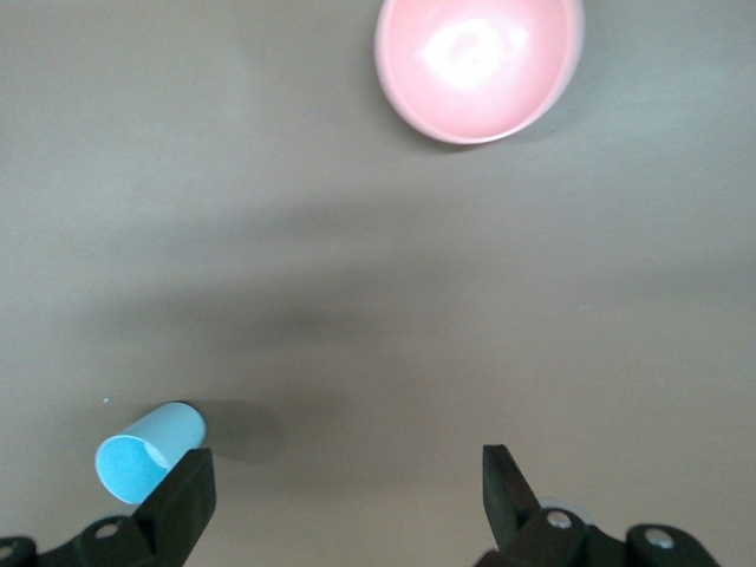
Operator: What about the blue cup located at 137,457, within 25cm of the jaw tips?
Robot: No.
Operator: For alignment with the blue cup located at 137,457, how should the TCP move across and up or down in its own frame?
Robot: Left by 23.3cm, down by 14.9cm.
